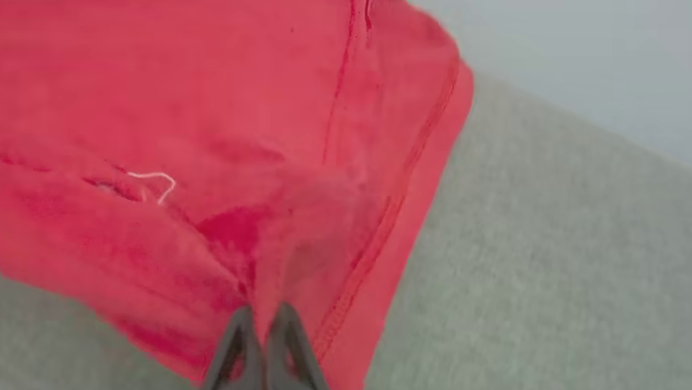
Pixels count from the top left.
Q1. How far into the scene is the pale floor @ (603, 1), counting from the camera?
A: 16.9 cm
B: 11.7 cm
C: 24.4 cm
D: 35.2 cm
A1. D

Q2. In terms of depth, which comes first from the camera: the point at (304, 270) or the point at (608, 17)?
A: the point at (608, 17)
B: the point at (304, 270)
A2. B

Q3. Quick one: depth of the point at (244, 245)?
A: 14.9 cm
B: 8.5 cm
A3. A

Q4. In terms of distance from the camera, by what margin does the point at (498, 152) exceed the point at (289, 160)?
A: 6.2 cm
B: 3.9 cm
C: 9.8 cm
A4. A

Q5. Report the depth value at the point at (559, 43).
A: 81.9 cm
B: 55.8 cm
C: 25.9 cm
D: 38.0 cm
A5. D

